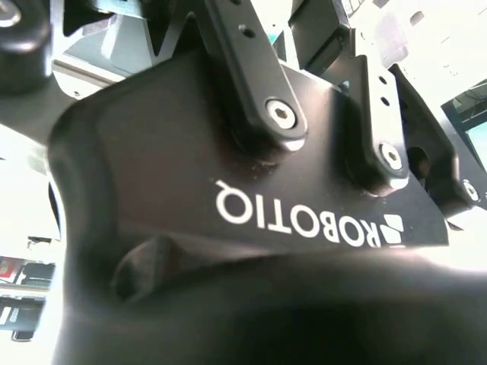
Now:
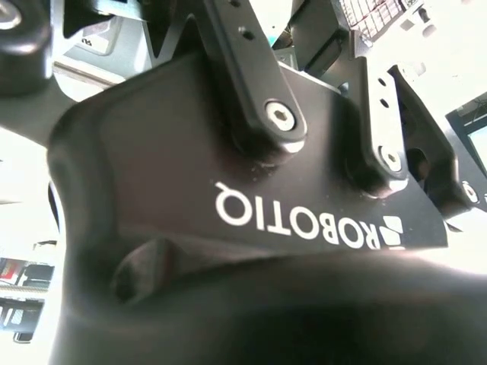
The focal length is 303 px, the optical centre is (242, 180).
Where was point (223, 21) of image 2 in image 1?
moved
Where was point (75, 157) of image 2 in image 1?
moved
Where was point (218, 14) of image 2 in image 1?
moved
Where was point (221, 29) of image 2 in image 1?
moved
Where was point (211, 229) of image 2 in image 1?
moved
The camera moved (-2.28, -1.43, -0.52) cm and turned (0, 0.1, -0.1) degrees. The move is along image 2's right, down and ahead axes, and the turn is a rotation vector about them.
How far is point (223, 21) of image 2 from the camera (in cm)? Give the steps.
Same point in image 1: it moved, so can't triangulate
Depth by eye ~ 9.1 cm
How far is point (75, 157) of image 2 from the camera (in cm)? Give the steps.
Same point in image 1: it moved, so can't triangulate
Depth by eye ~ 6.4 cm
